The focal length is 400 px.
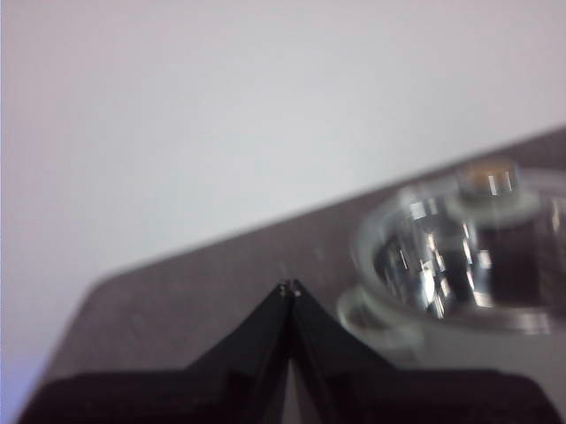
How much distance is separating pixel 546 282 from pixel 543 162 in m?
0.40

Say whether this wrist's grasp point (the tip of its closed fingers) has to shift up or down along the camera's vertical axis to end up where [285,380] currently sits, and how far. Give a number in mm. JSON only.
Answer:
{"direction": "down", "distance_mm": 24}

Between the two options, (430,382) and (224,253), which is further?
(224,253)

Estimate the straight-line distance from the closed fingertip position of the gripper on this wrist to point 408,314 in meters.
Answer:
0.19

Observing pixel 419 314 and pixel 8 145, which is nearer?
pixel 419 314

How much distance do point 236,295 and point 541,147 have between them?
0.64 meters

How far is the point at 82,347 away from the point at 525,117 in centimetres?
96.0

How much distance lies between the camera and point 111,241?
2.567 feet

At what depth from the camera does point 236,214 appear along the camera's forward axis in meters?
0.82

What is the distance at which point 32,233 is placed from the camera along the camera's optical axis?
74.3 cm

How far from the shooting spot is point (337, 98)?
785 millimetres

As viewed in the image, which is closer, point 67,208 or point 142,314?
point 142,314

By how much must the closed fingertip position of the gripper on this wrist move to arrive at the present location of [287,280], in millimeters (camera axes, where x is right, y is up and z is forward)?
(-3, -77, 477)

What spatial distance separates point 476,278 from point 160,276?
53.1 cm

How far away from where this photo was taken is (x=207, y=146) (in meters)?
0.76

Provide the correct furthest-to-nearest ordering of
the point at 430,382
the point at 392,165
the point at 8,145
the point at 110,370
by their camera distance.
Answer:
the point at 392,165, the point at 8,145, the point at 110,370, the point at 430,382

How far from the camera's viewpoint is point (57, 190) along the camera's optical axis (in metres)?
0.73

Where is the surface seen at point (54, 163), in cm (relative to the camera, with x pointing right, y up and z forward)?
(-41.4, 8.6, 71.1)

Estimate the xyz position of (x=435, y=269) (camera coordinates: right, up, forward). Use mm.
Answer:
(159, -62, 438)

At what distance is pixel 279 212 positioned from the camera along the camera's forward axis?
847 millimetres

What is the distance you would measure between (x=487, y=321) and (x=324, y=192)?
0.62 meters

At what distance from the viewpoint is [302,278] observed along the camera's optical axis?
0.60 metres

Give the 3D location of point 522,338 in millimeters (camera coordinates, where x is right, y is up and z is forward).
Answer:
(143, -78, 248)

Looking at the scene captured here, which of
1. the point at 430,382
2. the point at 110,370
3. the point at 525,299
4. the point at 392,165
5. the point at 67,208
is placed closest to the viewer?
the point at 430,382

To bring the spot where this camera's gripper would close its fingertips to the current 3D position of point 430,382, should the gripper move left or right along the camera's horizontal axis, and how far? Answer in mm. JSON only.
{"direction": "right", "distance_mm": 19}

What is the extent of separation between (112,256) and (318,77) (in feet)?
1.74

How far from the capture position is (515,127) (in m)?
0.89
